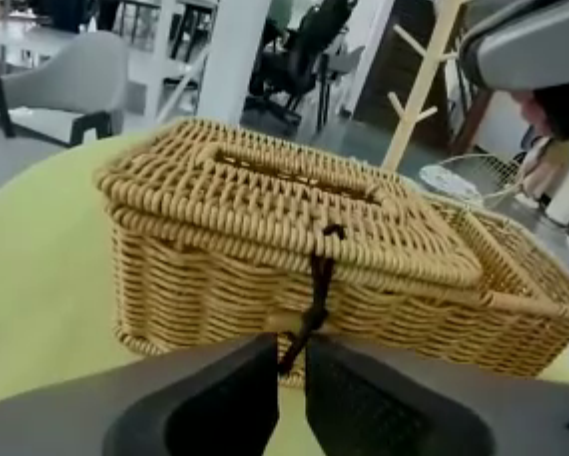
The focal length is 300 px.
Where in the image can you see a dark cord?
(316,313)

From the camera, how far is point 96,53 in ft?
2.500

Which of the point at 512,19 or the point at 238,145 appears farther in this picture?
the point at 238,145

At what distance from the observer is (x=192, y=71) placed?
1.472 meters

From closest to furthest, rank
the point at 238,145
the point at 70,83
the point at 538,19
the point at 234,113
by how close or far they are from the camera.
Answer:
the point at 538,19 → the point at 238,145 → the point at 70,83 → the point at 234,113

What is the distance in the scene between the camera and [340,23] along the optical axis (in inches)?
66.89

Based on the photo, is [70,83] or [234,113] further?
[234,113]

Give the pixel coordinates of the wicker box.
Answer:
(246,211)

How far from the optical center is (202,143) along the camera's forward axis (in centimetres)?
17.3

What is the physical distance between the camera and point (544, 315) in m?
0.147

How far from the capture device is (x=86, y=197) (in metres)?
0.255

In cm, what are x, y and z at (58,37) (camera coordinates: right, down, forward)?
(-145.3, -116.3, 141.7)

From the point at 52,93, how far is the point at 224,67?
3.117 ft

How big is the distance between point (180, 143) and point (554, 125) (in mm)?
218

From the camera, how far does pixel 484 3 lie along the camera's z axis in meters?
3.461

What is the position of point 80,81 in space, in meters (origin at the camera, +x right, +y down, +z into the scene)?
(-0.662, -0.454, 0.790)

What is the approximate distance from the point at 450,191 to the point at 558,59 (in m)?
1.623

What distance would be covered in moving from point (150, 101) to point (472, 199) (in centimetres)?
171.7

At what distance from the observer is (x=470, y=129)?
311.7 cm
